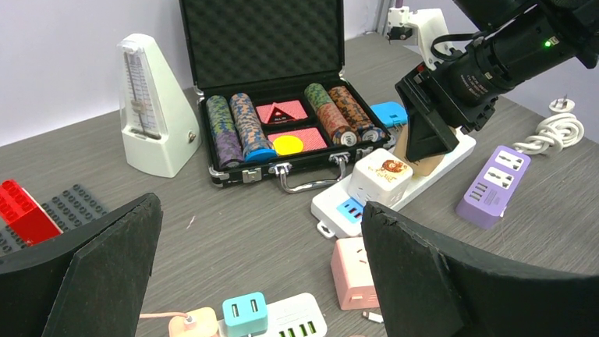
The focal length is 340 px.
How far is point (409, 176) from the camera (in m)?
0.415
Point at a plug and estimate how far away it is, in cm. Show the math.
Pixel: (244, 308)
Edge pixels: (224, 321), (267, 311)
Apparent span = sqrt((267 - 224)^2 + (321 - 311)^2) = 44 px
Real span: about 4.0 cm
Distance = focal length * real span / apparent span = 340 * 4.0 / 44 = 30.9 cm
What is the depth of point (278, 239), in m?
0.453
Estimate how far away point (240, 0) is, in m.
0.596
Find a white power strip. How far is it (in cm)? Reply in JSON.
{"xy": [294, 335], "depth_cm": 33.6}
